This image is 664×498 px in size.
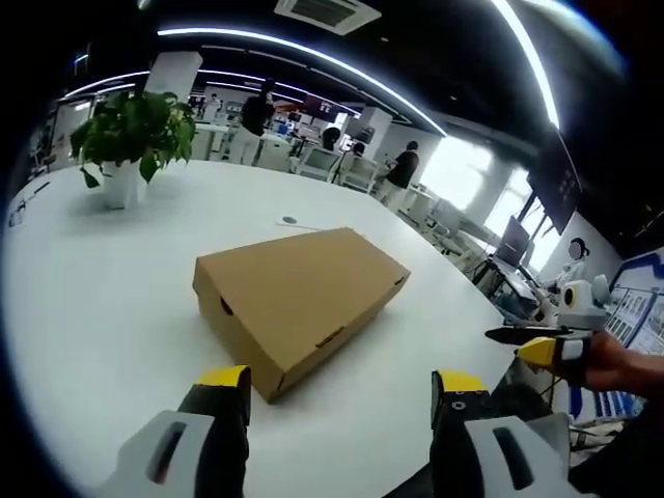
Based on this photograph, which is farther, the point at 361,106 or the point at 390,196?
the point at 361,106

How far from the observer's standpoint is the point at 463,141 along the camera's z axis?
374.8 centimetres

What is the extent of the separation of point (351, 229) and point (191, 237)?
1.055ft

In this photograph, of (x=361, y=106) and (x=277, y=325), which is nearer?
(x=277, y=325)

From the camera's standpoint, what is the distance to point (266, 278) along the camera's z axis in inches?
8.73

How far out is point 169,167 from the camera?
58.2cm

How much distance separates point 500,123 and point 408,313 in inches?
157.27

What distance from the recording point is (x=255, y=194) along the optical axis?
2.088 ft

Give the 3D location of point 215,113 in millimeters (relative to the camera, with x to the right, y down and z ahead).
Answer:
(-2889, -3580, 3381)

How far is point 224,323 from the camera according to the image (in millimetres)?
191

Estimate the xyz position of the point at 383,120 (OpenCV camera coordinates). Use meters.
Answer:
(1.114, -4.056, 4.840)

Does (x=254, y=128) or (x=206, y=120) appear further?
(x=206, y=120)

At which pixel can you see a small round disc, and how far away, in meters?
(287, 220), 0.569 meters

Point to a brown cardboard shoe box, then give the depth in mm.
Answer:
(299, 296), 221 mm

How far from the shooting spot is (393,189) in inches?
137.88

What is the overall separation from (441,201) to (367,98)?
327.3 centimetres

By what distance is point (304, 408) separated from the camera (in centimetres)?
20.7

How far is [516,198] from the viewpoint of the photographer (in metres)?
3.113

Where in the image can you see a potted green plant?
(130, 135)

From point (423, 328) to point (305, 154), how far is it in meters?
2.466

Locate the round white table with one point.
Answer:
(104, 280)
